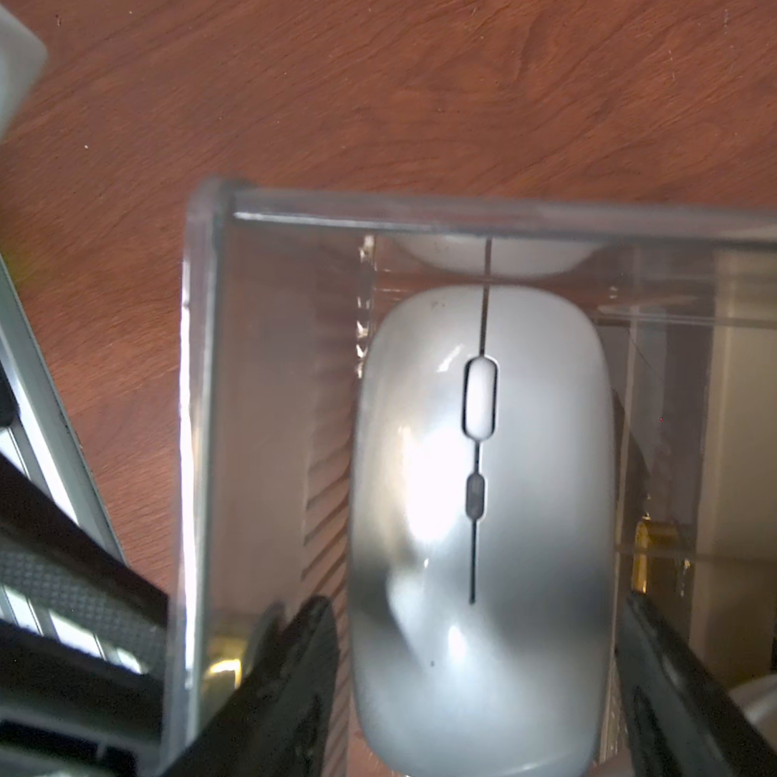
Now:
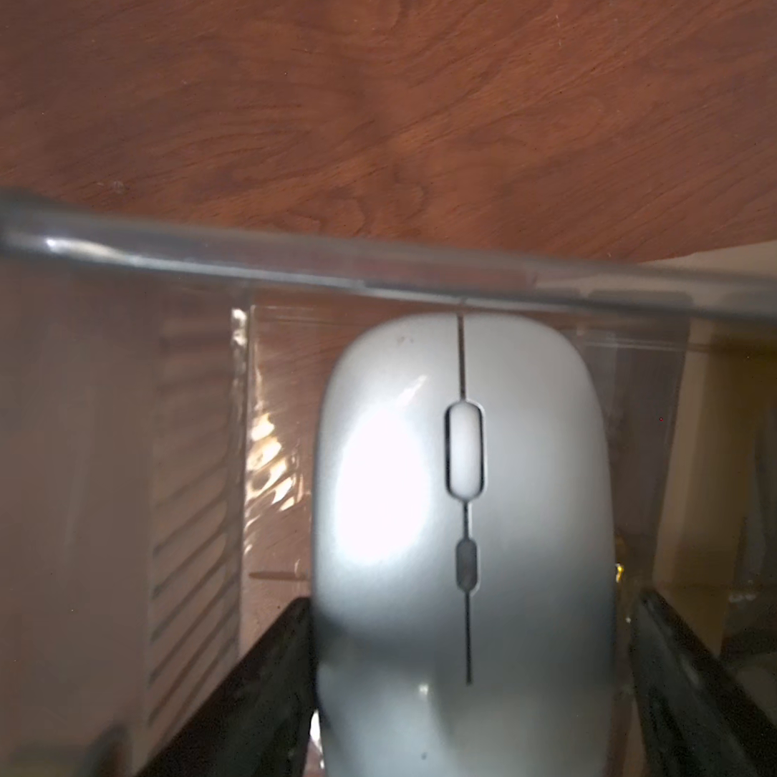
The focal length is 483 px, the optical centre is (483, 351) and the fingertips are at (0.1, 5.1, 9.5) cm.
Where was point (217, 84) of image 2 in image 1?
[368, 146]
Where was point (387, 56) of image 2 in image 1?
[509, 107]
